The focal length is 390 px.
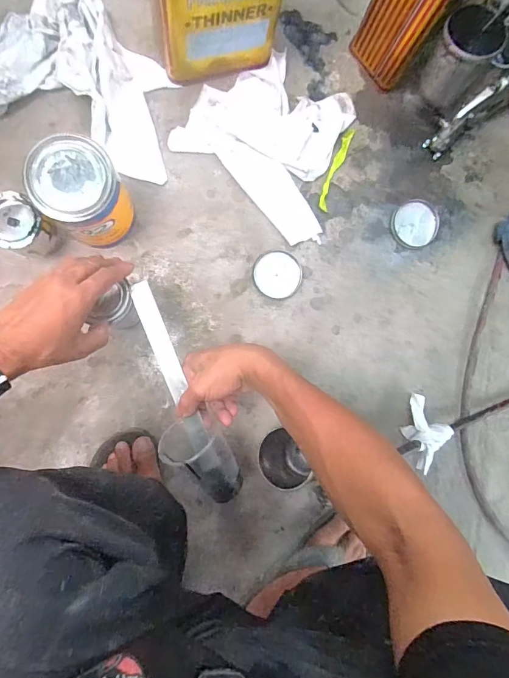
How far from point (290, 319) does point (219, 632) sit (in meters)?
0.410

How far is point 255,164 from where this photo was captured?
1.977 ft

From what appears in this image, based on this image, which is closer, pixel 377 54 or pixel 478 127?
pixel 377 54

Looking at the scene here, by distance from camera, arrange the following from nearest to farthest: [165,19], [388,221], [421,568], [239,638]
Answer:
[421,568] → [239,638] → [165,19] → [388,221]

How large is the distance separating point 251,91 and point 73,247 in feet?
1.182

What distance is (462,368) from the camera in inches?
25.62

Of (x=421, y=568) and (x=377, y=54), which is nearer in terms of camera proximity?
(x=421, y=568)

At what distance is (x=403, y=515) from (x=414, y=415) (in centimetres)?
33.0

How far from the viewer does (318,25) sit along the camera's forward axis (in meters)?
0.624

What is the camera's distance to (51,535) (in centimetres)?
22.2

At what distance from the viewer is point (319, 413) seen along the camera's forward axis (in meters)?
0.374

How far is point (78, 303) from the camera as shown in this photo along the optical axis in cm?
38.9

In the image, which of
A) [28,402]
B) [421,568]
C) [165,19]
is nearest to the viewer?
[421,568]

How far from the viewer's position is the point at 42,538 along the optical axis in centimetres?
21.6

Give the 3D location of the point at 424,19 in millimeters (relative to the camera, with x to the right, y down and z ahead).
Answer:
(218, -410, 500)

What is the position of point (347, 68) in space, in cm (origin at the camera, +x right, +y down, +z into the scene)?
(15.0, -43.5, 62.6)

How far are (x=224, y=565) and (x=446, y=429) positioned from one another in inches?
16.12

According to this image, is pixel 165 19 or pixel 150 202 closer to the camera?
pixel 165 19

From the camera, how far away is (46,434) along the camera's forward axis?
0.580 m

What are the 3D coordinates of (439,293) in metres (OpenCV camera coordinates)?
(0.308, -0.075, 0.648)

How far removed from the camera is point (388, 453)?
344 millimetres

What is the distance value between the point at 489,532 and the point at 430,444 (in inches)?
8.47

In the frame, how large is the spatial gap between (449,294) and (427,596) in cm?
50.5
